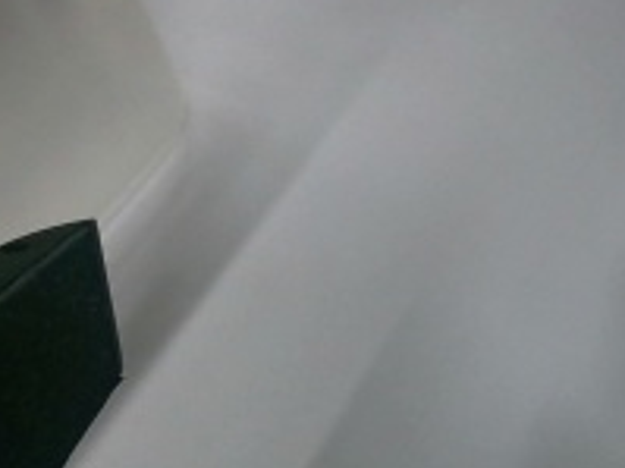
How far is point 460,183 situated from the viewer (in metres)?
0.162

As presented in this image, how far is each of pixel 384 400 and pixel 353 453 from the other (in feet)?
0.040

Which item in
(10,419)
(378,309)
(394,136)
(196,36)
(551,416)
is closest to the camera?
(10,419)

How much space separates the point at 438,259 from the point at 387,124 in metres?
0.045

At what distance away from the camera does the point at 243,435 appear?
0.464ft

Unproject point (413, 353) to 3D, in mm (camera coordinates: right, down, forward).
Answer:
(21, 25, 140)

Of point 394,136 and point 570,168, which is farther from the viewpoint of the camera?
point 394,136

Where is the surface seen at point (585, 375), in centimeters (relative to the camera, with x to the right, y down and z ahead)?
(5.3, 2.7, 12.7)

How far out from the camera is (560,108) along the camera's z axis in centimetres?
16.6

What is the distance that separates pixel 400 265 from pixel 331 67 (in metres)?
0.071

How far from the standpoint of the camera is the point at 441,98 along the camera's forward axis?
0.179m

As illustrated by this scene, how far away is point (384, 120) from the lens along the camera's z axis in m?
0.180

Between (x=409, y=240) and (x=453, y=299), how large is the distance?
0.063 feet

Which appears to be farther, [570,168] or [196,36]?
[196,36]

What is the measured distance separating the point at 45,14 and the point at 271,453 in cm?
10.1

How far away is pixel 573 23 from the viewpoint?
18.1cm

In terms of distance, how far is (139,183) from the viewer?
188 mm

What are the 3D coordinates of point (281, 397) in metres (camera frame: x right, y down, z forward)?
(-0.006, 0.034, 0.144)

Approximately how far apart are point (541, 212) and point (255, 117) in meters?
0.084

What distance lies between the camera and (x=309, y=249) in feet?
0.536

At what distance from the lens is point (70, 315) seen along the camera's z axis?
81 millimetres

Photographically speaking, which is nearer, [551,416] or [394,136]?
[551,416]

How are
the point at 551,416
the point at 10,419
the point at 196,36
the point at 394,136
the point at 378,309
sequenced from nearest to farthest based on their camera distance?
the point at 10,419 → the point at 551,416 → the point at 378,309 → the point at 394,136 → the point at 196,36
